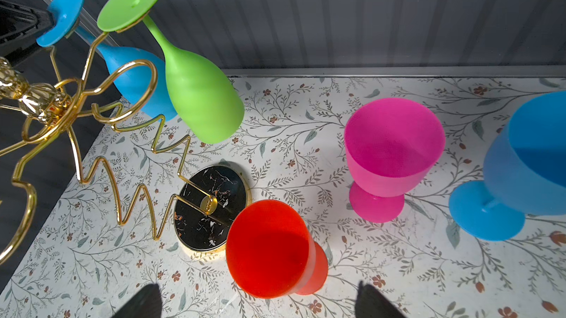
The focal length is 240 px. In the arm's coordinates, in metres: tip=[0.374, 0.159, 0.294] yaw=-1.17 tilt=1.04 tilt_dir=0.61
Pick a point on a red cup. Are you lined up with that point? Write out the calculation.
Red cup: pixel (276, 233)
Spot straight below the gripper: (325, 308)
Error right in the image: about -0.037 m
Error up in the image: about 0.073 m
Image right, in the arm's axes = (cos(yaw), sin(yaw)) = (cos(-1.17), sin(-1.17)) = (0.390, -0.921)
Image up, in the arm's axes = (-sin(yaw), cos(yaw)) = (0.921, 0.390)
Move = error right * image right + error up * image up = -0.037 * (0.390, -0.921) + 0.073 * (0.921, 0.390) = (0.053, 0.063) m
New position = tip + move = (0.374, 0.159) + (0.053, 0.063) = (0.427, 0.222) m
Length of the move = sqrt(0.053^2 + 0.063^2) = 0.082 m
Lined up (within 0.02 m)? 0.082 >= 0.02, so no
